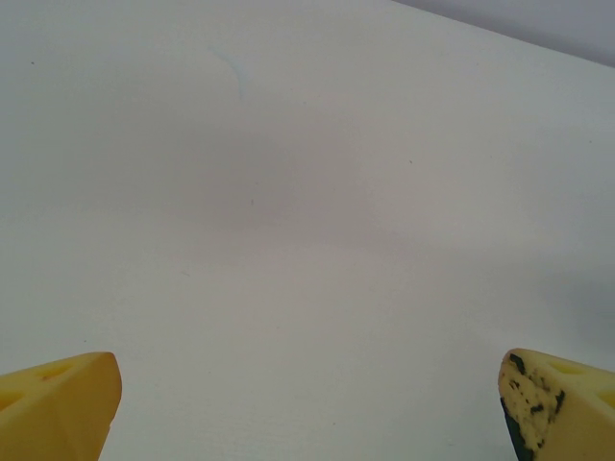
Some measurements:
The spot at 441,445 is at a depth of 24.0 centimetres.
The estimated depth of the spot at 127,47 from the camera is 28.8 centimetres.
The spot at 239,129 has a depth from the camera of 28.5 centimetres.
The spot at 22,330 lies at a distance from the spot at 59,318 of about 1.9 centimetres.
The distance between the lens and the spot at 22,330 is 21.3 centimetres.
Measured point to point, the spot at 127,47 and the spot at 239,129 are 10.9 centimetres apart.
